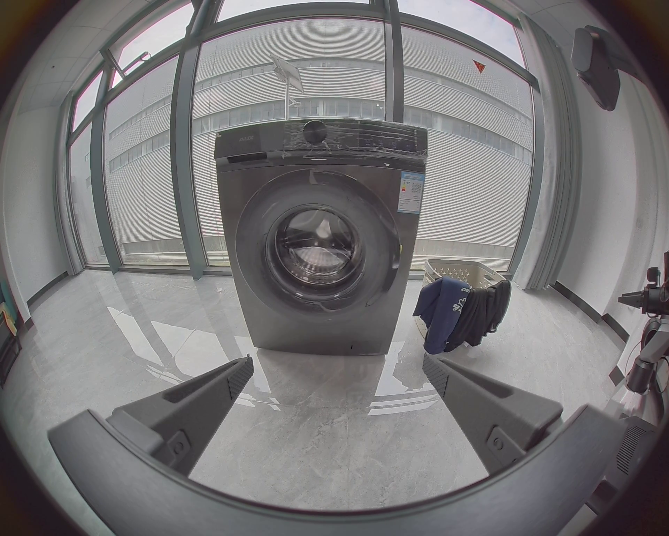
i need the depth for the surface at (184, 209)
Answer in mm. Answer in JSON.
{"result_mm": 1081}

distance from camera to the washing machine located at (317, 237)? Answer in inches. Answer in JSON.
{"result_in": 21}

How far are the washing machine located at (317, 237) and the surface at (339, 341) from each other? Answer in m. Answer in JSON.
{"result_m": 0.42}

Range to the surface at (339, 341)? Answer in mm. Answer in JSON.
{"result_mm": 687}

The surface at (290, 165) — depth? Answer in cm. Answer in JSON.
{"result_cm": 42}

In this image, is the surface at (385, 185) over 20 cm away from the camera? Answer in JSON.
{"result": true}

